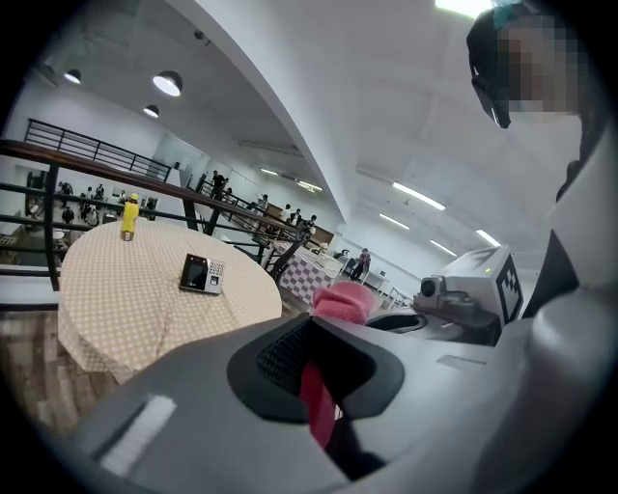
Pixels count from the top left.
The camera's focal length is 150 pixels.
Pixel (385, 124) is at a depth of 93.9 in.
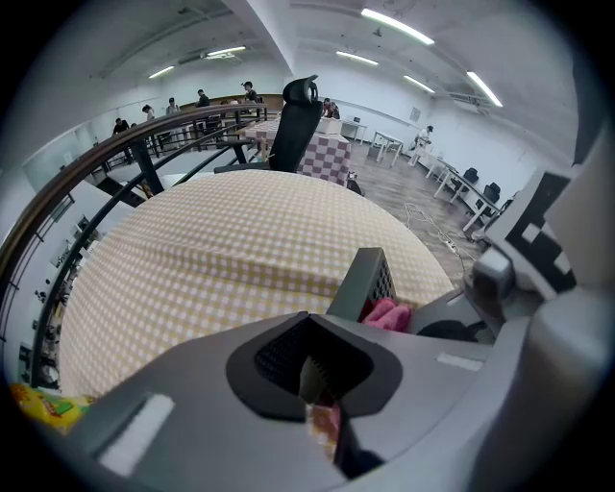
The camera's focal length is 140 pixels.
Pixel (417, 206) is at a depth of 91.5 in.
